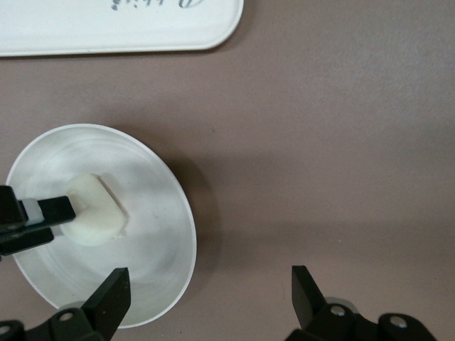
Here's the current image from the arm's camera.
### Is there more horizontal room between the plate at (156,213) and the left edge of the photo than between it and the right edge?
No.

### Suppose the bun and a cup placed at the exact middle of the image trade positions. Which way does the cup travel, left or right?
Left.

